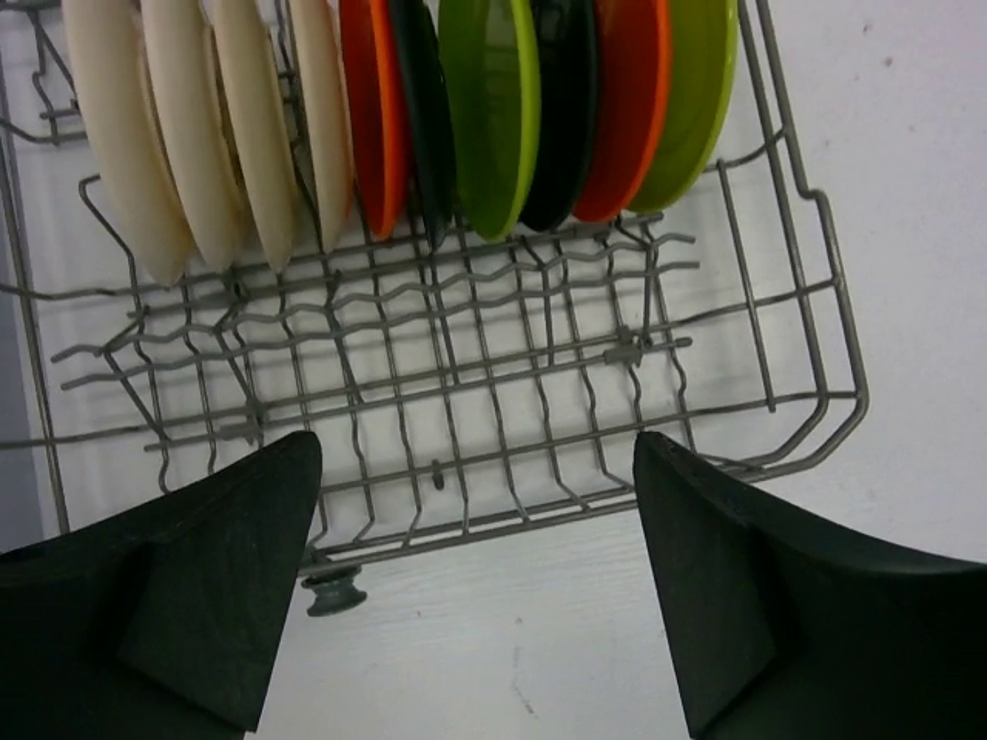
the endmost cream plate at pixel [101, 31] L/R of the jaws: left
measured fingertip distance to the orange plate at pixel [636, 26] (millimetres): 202
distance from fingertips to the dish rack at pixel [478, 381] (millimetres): 219
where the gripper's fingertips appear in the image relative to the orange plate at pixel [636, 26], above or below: below
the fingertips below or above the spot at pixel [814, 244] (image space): below
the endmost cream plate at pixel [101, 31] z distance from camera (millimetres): 226
